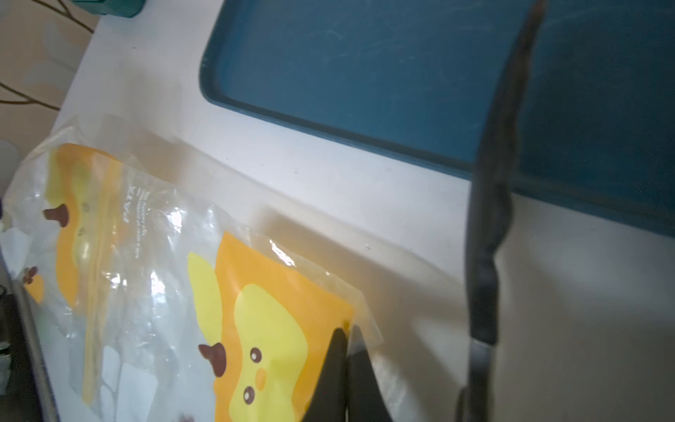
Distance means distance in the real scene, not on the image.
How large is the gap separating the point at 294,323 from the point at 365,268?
0.04 metres

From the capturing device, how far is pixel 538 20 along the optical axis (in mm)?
97

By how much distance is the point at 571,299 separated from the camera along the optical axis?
0.271 feet

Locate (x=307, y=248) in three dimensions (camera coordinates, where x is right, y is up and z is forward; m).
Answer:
(-0.019, -0.021, 0.128)

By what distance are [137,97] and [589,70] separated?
1.158ft

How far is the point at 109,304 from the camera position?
0.18 m

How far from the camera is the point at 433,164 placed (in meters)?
0.10

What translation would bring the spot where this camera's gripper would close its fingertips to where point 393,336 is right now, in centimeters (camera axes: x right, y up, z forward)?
(2.2, -0.3, 1.1)

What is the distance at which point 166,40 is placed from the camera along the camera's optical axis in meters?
0.24

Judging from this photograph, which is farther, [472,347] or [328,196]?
[328,196]

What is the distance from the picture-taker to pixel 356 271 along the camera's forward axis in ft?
0.38

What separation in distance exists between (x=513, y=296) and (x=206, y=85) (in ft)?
0.76

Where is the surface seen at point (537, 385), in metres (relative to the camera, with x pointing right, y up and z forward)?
(0.068, -0.059, 0.083)

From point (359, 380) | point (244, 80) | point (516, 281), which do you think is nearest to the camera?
point (359, 380)

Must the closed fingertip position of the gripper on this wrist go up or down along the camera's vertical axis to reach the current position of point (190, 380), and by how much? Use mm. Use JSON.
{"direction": "down", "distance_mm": 54}

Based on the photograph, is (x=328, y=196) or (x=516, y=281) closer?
(x=516, y=281)

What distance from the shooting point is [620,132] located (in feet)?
0.27

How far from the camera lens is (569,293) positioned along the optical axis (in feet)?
0.27

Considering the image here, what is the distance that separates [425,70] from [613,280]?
0.10 metres

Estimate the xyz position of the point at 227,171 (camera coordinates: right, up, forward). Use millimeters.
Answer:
(-81, 24, 166)

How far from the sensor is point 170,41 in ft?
0.79

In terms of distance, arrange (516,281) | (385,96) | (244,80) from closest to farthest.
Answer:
(516,281), (385,96), (244,80)

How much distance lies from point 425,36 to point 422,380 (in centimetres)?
14.8

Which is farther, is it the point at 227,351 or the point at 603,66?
the point at 227,351

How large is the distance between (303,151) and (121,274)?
0.17m

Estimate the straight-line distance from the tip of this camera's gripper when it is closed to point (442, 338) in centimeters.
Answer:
4.1

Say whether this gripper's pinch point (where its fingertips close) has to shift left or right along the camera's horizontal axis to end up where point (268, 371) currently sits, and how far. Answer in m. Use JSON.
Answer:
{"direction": "left", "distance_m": 0.039}
